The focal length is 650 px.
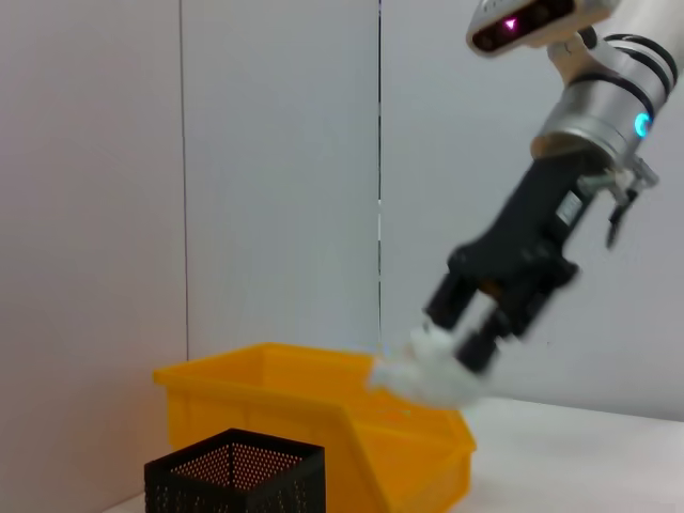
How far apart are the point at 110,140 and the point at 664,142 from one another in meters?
0.615

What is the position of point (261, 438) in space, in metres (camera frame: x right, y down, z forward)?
(-0.044, 0.108, 0.391)

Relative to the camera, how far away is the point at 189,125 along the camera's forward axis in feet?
1.997

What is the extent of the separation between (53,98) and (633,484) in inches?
22.61

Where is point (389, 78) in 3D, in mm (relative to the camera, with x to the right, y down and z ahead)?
(76, -251, 905)

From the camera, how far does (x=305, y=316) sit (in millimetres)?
781

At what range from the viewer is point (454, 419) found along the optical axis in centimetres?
51.2

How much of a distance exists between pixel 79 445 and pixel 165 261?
0.552 feet

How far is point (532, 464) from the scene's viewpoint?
627 millimetres

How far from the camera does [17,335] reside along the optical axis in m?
0.469

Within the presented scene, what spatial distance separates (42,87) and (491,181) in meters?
0.564

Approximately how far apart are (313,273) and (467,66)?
34.1 cm

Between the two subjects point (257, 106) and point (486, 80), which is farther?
point (486, 80)

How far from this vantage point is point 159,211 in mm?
581

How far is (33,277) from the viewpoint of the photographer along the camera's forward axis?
1.564ft

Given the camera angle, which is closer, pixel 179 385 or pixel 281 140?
pixel 179 385

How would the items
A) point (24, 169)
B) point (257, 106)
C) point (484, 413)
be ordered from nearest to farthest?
point (24, 169), point (257, 106), point (484, 413)

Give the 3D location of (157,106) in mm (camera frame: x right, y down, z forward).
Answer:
(-155, -134, 575)

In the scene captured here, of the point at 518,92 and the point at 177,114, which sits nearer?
the point at 177,114

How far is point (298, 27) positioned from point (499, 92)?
27.5 centimetres

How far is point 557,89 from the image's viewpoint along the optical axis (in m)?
0.812

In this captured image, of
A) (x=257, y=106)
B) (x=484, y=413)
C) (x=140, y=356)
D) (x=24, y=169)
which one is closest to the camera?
(x=24, y=169)

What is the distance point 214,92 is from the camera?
2.084 feet
